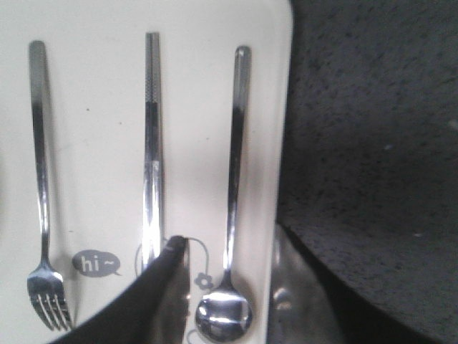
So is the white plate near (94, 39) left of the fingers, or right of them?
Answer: Left.
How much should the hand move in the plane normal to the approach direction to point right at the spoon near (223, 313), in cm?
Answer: Left 0.6 cm, then down 9.3 cm.
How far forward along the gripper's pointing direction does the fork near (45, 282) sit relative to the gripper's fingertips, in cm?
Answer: 8.1 cm.
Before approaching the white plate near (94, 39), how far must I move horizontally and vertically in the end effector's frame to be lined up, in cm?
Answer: Left 8.6 cm, then up 6.6 cm.
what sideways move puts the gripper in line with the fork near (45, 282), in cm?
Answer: Left 11.6 cm.
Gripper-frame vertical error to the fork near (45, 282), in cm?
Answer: Down 7.5 cm.
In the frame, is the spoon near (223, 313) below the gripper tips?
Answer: Yes.
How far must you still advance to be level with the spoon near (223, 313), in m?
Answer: 0.076 m.
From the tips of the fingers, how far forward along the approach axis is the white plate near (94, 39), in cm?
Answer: 13.5 cm.
